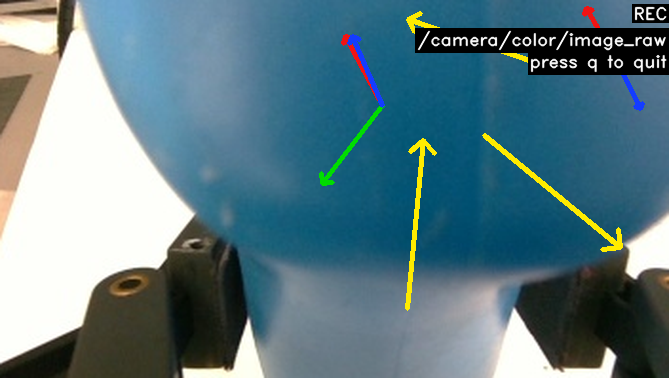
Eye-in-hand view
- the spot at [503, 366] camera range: 153 millimeters
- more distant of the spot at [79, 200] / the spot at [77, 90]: the spot at [77, 90]
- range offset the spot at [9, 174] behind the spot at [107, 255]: 962 millimeters
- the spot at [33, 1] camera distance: 1616 millimeters
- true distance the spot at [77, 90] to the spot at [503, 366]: 311 millimeters
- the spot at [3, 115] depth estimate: 1338 millimeters
